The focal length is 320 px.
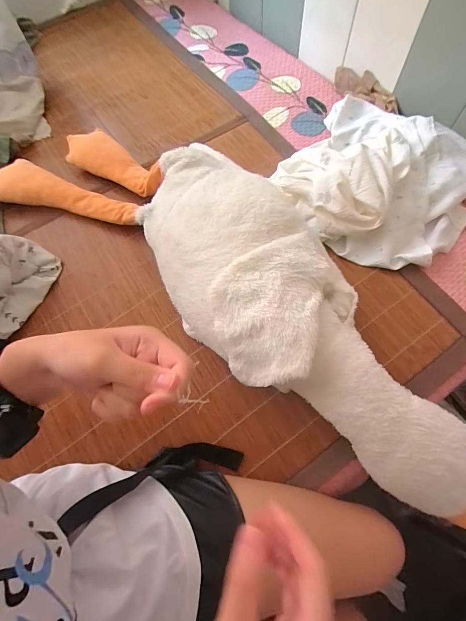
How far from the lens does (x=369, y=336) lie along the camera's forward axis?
55.7 cm

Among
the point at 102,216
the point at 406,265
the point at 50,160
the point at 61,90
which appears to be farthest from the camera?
the point at 61,90

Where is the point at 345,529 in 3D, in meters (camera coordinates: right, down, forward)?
(0.159, 0.308, 0.442)

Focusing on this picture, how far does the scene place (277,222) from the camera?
1.482 ft

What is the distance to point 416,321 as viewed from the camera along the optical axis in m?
0.552

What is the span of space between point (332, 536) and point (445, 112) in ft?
2.791

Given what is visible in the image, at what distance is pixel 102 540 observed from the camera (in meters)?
0.358

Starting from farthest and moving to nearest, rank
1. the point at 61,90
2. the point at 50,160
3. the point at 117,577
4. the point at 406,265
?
the point at 61,90 → the point at 50,160 → the point at 406,265 → the point at 117,577

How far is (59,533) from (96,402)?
0.663 ft

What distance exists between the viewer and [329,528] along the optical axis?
17.55 inches

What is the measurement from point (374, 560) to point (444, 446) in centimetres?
18.5

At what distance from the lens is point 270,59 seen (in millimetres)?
892

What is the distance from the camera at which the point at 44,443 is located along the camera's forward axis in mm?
529

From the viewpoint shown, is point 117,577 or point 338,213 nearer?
point 117,577

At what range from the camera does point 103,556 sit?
1.144 ft

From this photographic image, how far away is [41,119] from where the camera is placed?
825mm

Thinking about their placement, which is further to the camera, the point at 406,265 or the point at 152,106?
the point at 152,106

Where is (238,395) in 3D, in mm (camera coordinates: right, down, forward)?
(12, 146, 549)

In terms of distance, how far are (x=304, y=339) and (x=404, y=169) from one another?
41.7cm

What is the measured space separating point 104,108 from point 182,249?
62.4cm

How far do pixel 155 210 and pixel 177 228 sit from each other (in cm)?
9.0

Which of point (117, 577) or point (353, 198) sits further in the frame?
point (353, 198)

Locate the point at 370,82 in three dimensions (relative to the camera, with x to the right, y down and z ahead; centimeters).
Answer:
(34.1, -56.2, 76.7)
